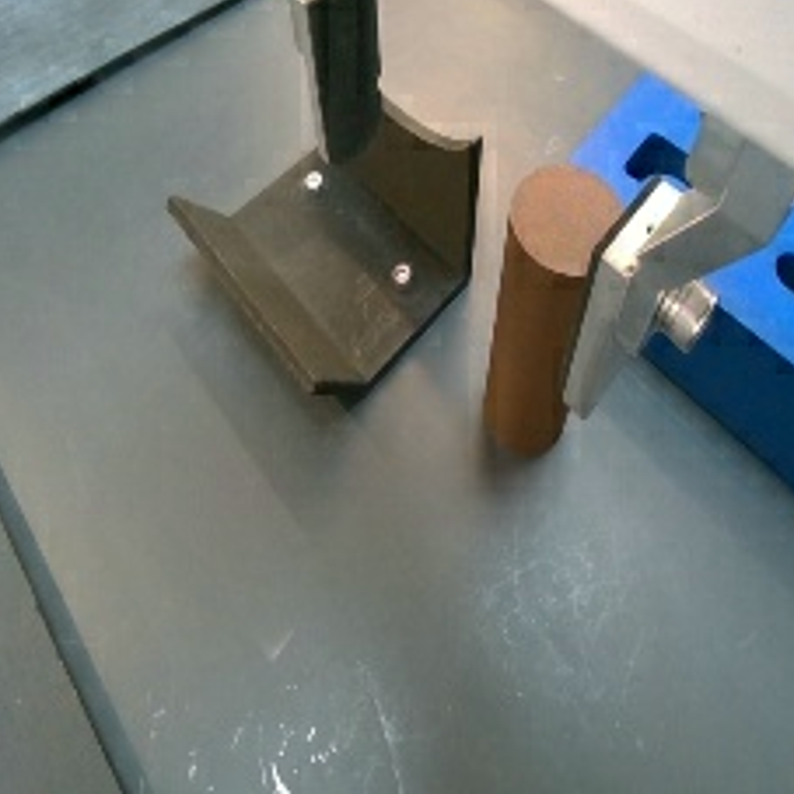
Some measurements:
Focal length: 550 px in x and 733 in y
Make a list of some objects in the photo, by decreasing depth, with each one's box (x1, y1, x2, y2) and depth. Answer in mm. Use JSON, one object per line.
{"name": "black metal bracket", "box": [168, 101, 483, 395], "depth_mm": 296}
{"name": "brown cylinder", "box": [483, 164, 619, 455], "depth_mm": 186}

